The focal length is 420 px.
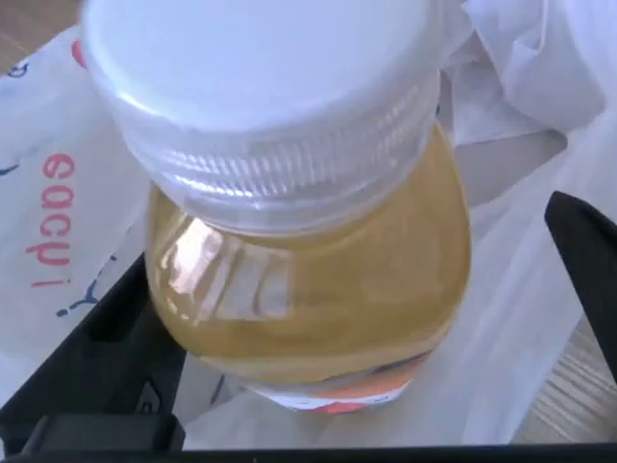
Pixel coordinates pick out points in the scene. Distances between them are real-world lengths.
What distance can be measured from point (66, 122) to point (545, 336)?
0.165 metres

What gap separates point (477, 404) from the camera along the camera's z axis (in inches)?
5.59

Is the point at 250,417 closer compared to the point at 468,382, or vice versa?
the point at 468,382

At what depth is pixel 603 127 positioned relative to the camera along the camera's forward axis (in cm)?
17.7

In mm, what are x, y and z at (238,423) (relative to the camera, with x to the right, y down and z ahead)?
(-30, 84, 187)

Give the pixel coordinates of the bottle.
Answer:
(310, 283)

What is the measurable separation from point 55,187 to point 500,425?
0.531ft

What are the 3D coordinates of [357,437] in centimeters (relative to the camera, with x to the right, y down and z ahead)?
(1.9, 7.9, 16.0)

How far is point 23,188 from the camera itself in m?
0.131

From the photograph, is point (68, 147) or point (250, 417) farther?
point (250, 417)

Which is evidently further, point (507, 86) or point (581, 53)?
point (507, 86)

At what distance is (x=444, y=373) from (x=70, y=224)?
0.484 feet

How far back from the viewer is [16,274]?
0.154m

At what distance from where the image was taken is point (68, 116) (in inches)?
4.98

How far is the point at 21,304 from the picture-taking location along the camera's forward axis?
16.4 centimetres

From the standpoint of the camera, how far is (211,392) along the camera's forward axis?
203 mm

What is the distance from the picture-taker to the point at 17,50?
40.1 centimetres

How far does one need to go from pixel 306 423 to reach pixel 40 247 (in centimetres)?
11.9

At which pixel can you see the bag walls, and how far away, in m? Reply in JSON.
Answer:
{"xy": [553, 116], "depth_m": 0.212}
